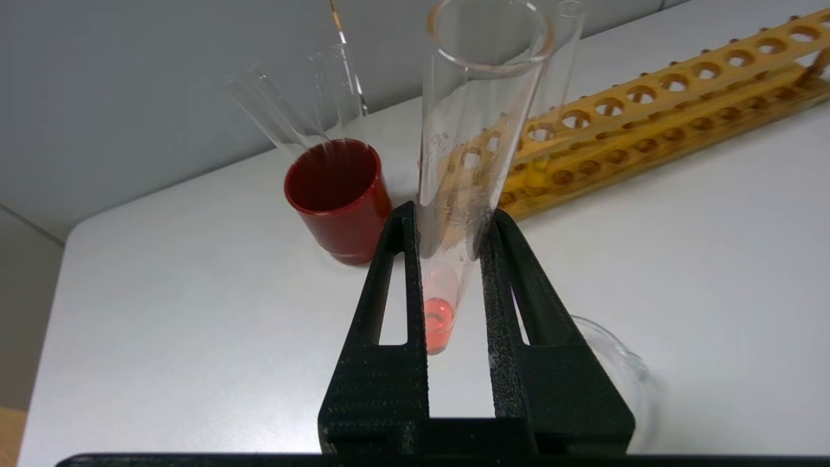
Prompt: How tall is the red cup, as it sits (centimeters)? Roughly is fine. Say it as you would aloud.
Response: Nine centimetres

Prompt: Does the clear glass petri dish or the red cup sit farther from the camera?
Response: The red cup

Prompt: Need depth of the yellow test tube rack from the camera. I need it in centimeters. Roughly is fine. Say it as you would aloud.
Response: Forty centimetres

